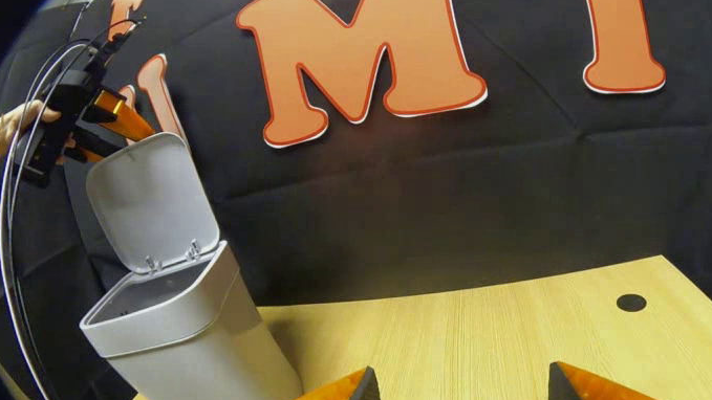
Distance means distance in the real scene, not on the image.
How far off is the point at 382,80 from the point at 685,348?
65.7 cm

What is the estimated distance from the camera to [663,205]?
0.432 m

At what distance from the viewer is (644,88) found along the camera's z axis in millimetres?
366

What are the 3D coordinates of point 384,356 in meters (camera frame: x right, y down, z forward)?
(0.035, 0.299, 0.517)

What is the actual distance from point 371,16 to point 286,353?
26.44 inches

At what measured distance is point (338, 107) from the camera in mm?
506

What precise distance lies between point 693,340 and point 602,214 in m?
0.308

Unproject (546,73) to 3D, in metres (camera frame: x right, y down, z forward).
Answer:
(0.265, -0.224, 0.412)

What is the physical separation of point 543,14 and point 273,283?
74.0cm

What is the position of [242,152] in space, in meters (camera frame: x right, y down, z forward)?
(-0.208, -0.098, 0.583)

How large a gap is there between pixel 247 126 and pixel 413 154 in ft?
0.963

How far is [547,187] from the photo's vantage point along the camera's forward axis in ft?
1.587

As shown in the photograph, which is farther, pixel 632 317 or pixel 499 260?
pixel 499 260

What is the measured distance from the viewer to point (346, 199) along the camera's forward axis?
1.887 ft

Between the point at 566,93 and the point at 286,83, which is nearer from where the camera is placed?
the point at 566,93

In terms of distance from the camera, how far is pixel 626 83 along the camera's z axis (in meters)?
0.374

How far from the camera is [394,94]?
18.81 inches

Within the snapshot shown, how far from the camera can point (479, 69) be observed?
436 mm

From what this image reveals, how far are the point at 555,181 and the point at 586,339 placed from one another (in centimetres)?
29.9

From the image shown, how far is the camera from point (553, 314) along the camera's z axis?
46.8 cm

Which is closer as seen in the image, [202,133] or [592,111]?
[592,111]
